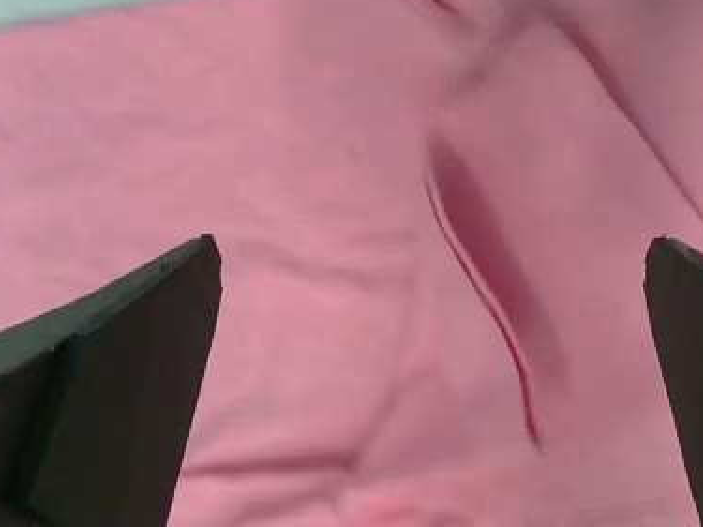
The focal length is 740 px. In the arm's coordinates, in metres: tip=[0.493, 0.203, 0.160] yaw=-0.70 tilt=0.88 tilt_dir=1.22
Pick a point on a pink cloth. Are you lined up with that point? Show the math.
Pink cloth: at (668, 6)
Spot straight below the gripper: (574, 192)
Gap right in the picture ≈ 0.032 m
Gap up in the picture ≈ 0.064 m
Picture right, in the arm's axes = (cos(yaw), sin(yaw)) = (cos(-0.70), sin(-0.70)) = (0.765, -0.644)
Picture up, in the arm's axes = (-sin(yaw), cos(yaw)) = (0.644, 0.765)
Move = gap right × picture right + gap up × picture up = 0.032 × (0.765, -0.644) + 0.064 × (0.644, 0.765) = (0.066, 0.028) m
Target = tip + move = (0.493, 0.203) + (0.066, 0.028) = (0.559, 0.231) m
Distance to move = √(0.066² + 0.028²) = 0.072 m
Lined up (within 0.02 m)? 0.072 ≥ 0.02, so no
